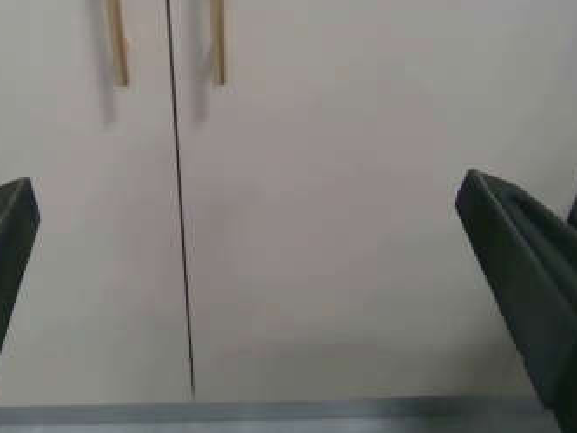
Operator: What's the distance to point (305,32) from the camera position (centimeters)? Say it as you would aloud.
Robot: Forty-five centimetres.
Operator: Is point (320,425) less than 200 centimetres from the camera?
Robot: Yes.
Operator: From the viewpoint of this shot, is point (214,221) under 30 centimetres away?
Robot: No.
Operator: Check: point (252,105) nearer than 61 centimetres to camera?
Robot: Yes.
